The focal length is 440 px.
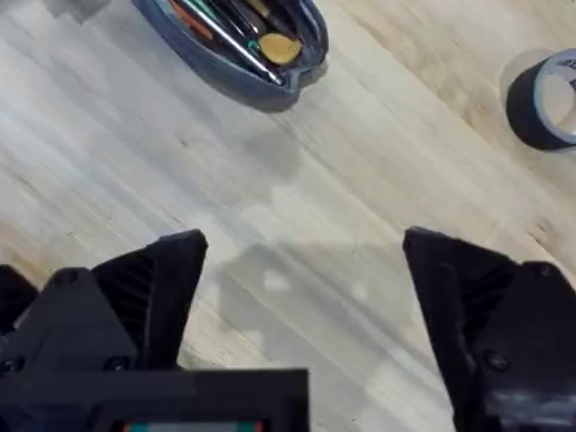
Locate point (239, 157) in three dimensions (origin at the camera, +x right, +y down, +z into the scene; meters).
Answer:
(-0.049, -0.059, 0.442)

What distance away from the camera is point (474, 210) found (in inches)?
18.00

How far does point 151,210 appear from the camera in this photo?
17.18 inches

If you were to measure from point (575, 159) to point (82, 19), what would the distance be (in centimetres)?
53.0

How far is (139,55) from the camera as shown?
43.6 cm

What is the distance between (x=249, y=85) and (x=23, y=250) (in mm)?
267

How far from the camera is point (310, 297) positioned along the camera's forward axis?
44.6 centimetres

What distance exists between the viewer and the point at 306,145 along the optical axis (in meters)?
0.446

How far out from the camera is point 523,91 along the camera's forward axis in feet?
1.413

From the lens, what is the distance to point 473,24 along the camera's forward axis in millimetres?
458

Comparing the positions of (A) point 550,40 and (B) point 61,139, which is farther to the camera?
(A) point 550,40

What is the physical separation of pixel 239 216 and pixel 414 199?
0.596 ft

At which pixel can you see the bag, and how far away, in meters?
(237, 43), 0.406 meters

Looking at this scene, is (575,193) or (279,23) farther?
(575,193)

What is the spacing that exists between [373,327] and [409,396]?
0.269ft

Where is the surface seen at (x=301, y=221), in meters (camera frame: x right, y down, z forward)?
(0.014, 0.005, 0.446)

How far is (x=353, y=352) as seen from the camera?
0.449 m
